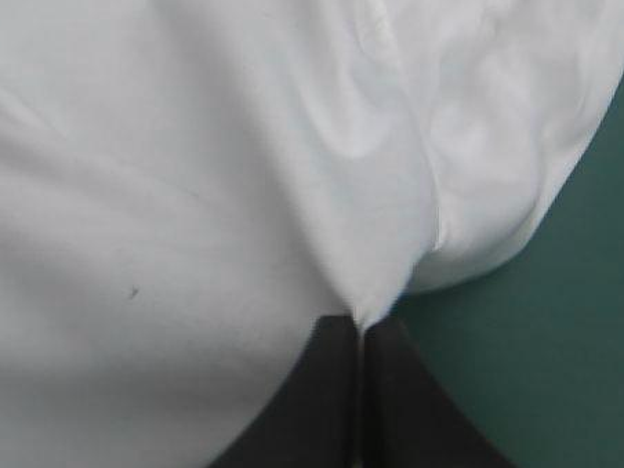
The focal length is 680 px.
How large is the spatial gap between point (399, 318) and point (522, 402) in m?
0.06

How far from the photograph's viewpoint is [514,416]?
0.883 feet

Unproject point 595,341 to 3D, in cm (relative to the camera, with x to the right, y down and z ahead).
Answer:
(11.2, 4.2, 26.8)

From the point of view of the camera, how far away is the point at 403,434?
0.08 metres

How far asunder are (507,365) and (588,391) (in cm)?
3.2

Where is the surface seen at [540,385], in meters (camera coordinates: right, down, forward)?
(0.090, 0.059, 0.269)

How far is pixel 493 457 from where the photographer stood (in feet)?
0.26

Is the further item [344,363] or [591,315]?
[591,315]

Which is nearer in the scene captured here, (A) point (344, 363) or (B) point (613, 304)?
(A) point (344, 363)

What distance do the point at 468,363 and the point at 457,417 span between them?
19.2 cm

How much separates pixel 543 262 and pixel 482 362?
0.05m

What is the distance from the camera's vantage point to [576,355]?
0.27 m

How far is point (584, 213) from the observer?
27.5 centimetres

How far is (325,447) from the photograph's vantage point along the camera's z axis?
0.08m

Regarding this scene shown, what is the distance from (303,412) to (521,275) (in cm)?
20.6

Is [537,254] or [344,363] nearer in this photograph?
[344,363]

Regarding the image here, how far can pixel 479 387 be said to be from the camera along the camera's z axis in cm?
27.1

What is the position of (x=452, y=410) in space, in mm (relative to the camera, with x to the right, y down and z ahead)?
(18, 23, 89)

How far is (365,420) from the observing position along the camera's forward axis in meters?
0.11

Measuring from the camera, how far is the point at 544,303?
0.27 meters

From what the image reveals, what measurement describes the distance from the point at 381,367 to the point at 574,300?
197 millimetres
